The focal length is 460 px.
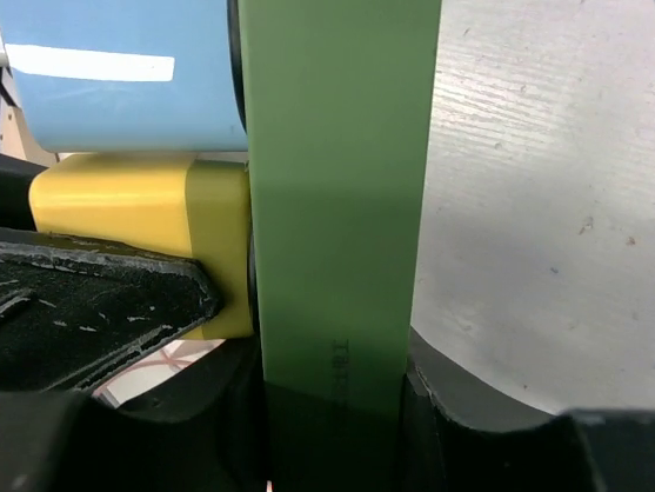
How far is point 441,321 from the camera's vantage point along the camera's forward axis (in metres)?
0.206

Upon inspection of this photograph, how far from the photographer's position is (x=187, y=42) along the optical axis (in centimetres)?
7.8

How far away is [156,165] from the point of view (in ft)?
0.308

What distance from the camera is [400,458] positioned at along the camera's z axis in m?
0.096

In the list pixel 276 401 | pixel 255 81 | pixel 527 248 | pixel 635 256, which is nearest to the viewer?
pixel 255 81

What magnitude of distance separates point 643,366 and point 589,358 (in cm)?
1.7

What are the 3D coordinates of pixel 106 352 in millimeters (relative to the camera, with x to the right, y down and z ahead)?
(-46, 22, 96)

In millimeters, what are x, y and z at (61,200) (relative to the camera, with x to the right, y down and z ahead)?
(-52, -9, 91)

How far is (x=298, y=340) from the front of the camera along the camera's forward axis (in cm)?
9.0

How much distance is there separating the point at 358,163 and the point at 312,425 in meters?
0.056

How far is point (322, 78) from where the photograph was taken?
0.075m

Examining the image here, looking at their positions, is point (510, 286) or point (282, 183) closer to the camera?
point (282, 183)

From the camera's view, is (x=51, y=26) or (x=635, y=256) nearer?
(x=51, y=26)

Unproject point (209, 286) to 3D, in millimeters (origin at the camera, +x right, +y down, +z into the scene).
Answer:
(-24, 8, 95)

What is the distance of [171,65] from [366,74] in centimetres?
3.3

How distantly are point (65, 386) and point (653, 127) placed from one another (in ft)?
0.622

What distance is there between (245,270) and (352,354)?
0.092ft

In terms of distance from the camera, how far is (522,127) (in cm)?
18.2

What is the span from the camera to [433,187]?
0.207 meters

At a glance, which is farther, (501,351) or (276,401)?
(501,351)

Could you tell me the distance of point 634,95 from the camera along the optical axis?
158 mm

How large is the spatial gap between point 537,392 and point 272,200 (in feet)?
0.497

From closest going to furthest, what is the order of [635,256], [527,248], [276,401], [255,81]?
1. [255,81]
2. [276,401]
3. [635,256]
4. [527,248]
